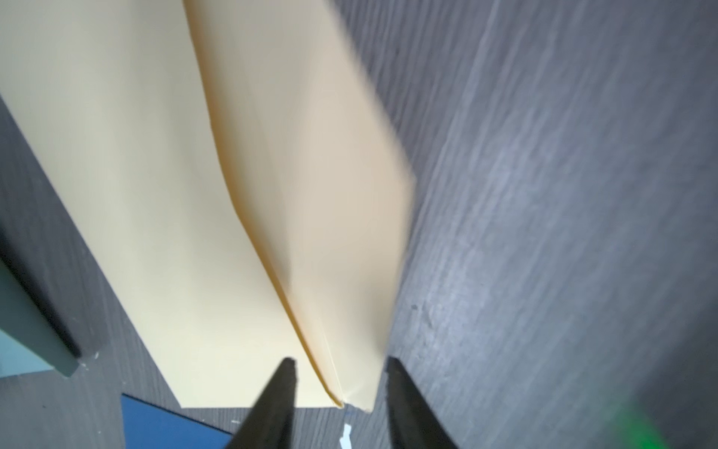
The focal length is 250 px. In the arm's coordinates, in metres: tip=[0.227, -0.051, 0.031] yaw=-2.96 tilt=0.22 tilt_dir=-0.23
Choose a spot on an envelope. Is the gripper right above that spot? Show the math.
Envelope: at (200, 117)
Where the gripper would land: (357, 324)
Gap right in the image ≈ -0.062 m
Gap up in the image ≈ 0.083 m
Image right, in the arm's axes = (cos(yaw), sin(yaw)) = (cos(-2.96), sin(-2.96)) = (-0.984, -0.181)
Image up, in the arm's axes = (-sin(yaw), cos(yaw)) = (0.181, -0.984)
Move = gap right * image right + gap up * image up = -0.062 * (-0.984, -0.181) + 0.083 * (0.181, -0.984) = (0.076, -0.070) m
New position = tip + move = (0.227, -0.051) + (0.076, -0.070) = (0.303, -0.121) m
Distance to move = sqrt(0.076^2 + (-0.070)^2) = 0.103 m
Lined up (within 0.02 m)? 0.103 >= 0.02, so no
